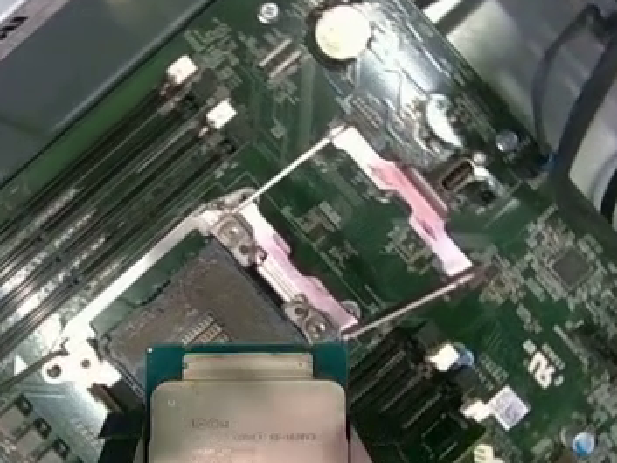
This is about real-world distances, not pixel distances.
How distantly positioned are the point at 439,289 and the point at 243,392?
0.13 m

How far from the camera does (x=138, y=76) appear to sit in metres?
0.25

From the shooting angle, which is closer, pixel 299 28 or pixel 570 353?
pixel 299 28

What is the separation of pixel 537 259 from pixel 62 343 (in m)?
0.18

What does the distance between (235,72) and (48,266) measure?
100 millimetres

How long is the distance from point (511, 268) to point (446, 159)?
48mm

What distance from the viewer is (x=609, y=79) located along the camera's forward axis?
0.21 meters

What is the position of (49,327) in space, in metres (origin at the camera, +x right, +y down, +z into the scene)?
(-0.095, 0.036, 0.247)

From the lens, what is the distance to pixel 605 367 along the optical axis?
28.1 cm

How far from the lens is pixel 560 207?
274mm

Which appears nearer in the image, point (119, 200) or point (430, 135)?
point (119, 200)

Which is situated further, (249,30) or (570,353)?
(570,353)

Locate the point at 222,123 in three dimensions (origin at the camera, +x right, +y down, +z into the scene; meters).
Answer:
(-0.030, -0.038, 0.237)

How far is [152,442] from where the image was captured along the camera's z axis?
0.480 ft

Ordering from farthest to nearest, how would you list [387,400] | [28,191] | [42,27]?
[387,400] > [28,191] > [42,27]

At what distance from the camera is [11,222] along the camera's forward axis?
9.36 inches

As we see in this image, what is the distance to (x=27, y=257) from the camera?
243 millimetres

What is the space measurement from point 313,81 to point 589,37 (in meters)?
0.12

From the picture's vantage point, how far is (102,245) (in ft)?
0.81

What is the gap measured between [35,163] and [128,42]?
0.06 metres

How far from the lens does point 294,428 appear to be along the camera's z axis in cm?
15.2

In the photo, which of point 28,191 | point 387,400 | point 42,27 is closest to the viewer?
point 42,27

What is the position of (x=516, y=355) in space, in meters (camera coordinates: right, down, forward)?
(0.077, 0.046, 0.277)
